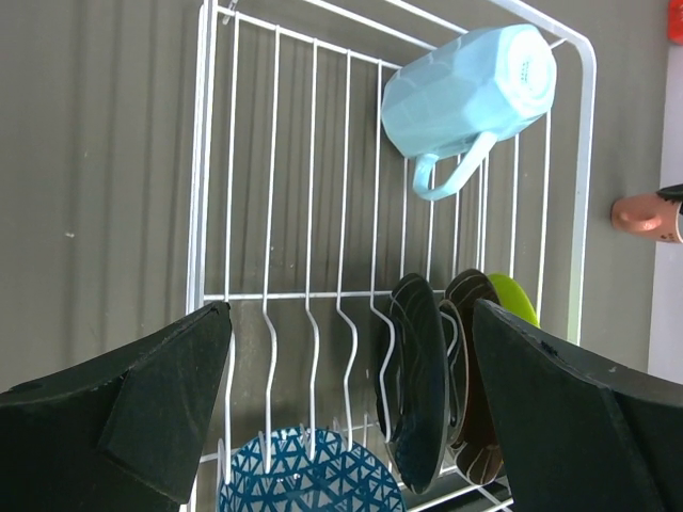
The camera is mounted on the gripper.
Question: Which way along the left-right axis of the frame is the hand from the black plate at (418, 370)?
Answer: left

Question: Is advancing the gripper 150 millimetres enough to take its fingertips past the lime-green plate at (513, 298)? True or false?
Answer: true

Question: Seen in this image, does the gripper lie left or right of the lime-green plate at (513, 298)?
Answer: left

